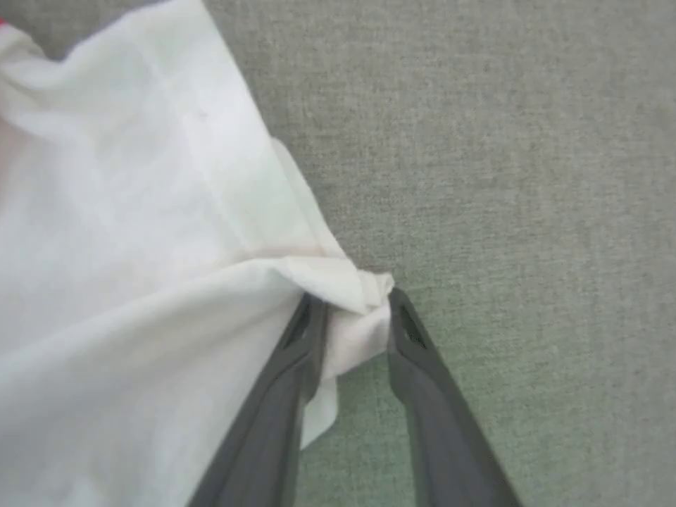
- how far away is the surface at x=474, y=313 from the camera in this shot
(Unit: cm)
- Approximately 10.2 cm.
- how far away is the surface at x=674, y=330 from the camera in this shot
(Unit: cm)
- Estimated at 11.2 cm.
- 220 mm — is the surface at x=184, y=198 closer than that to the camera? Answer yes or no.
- yes
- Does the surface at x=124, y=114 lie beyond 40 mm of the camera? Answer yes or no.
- yes
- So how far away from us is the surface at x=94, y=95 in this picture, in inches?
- I'd say 3.7 in.
